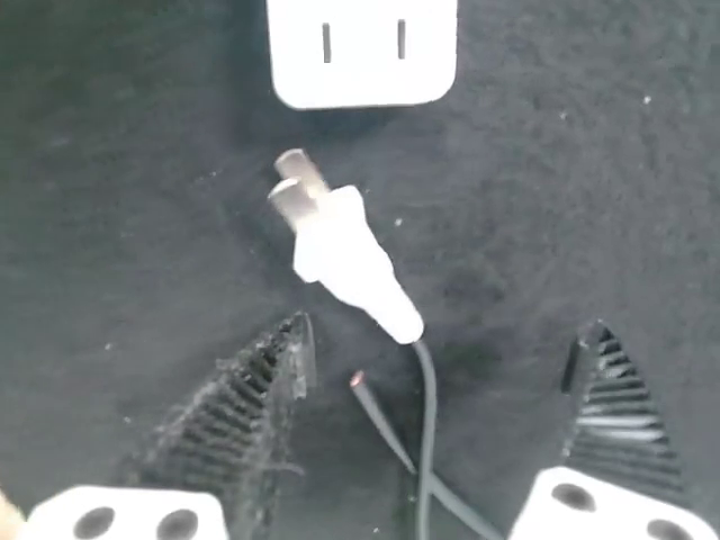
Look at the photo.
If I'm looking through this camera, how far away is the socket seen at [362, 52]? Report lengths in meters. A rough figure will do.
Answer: 0.09
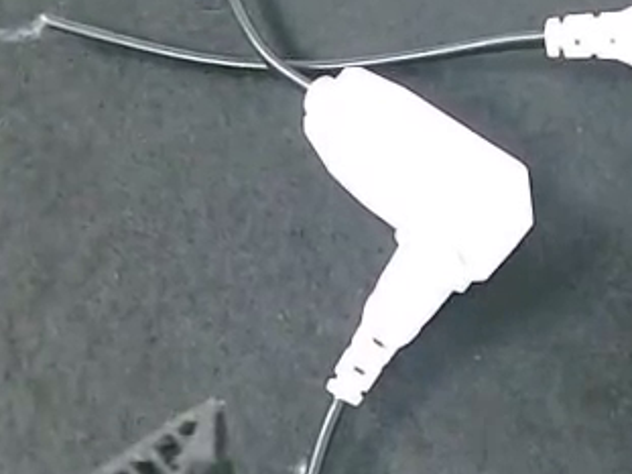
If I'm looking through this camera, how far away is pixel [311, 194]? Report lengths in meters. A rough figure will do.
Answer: 0.23
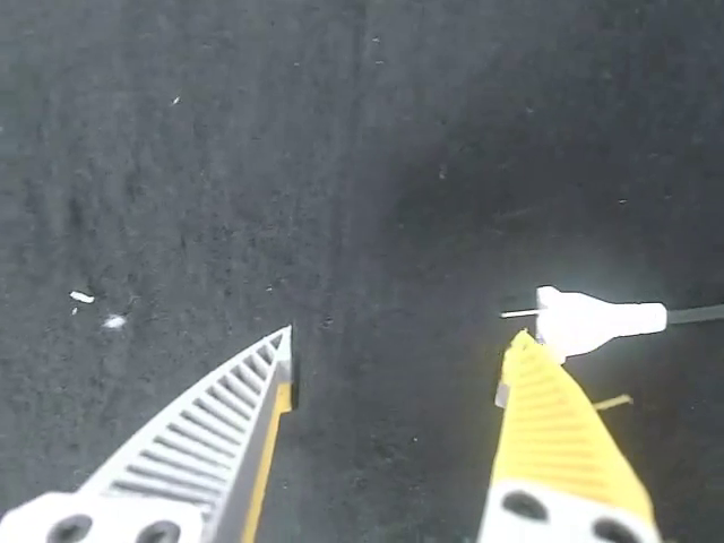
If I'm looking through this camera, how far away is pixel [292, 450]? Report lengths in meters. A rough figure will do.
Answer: 0.18
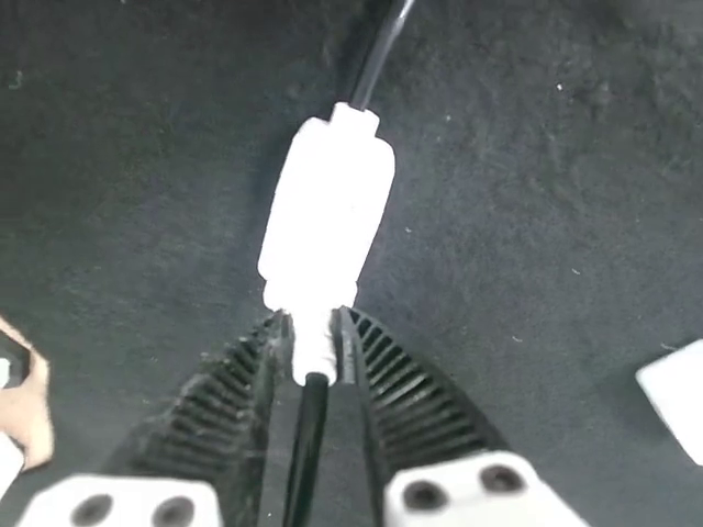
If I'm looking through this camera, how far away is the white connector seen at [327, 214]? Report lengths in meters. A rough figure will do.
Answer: 0.14
